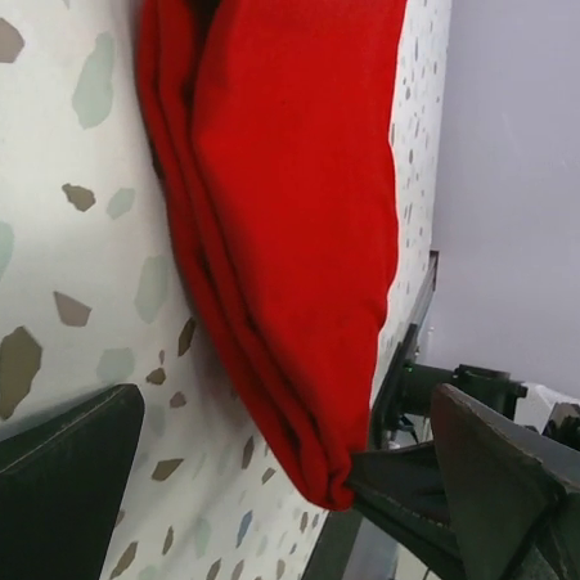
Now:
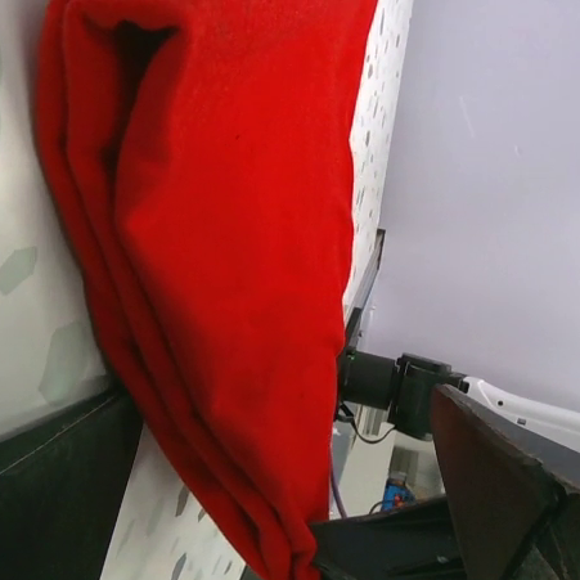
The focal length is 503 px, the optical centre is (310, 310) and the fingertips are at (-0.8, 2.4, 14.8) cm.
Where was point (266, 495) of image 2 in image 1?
[307, 407]
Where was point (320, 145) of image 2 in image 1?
[358, 133]
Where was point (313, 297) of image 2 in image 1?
[354, 265]
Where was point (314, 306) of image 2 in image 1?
[355, 273]
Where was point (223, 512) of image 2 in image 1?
[270, 425]
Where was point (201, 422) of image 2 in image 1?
[255, 331]
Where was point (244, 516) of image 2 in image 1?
[288, 427]
